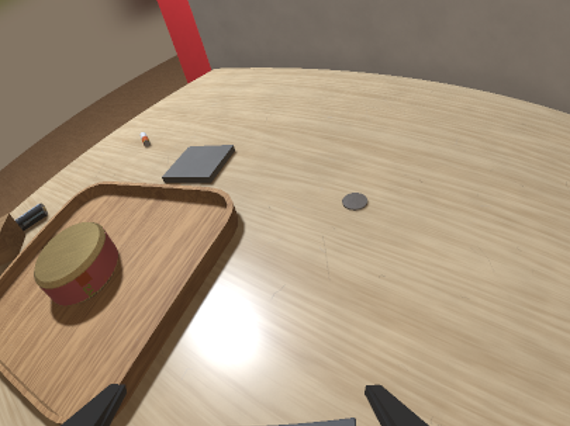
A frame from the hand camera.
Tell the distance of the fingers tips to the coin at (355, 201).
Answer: 8.4in
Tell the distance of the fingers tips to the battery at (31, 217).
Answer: 17.0in
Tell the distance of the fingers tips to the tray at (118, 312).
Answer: 6.9in
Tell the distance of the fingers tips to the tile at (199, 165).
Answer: 12.3in
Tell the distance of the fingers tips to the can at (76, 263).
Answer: 8.3in
